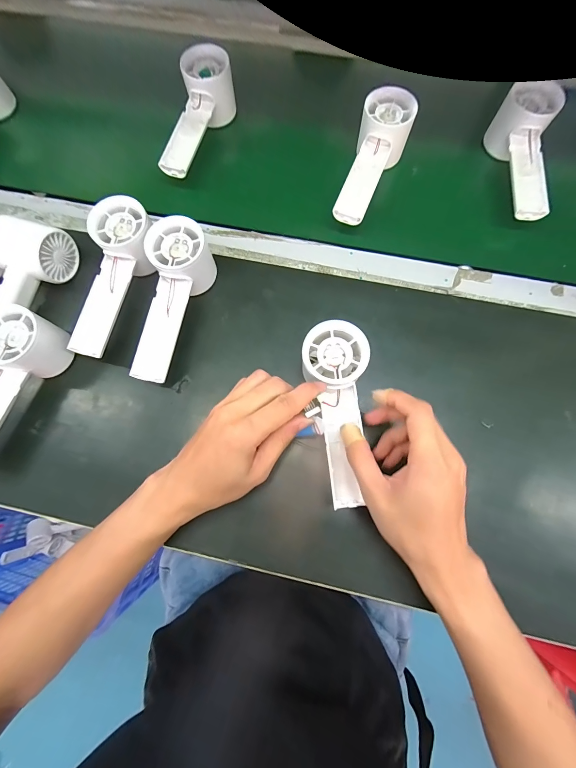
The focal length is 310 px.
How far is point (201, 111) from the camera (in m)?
0.35
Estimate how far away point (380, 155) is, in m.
0.33
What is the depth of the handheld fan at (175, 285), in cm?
31.4
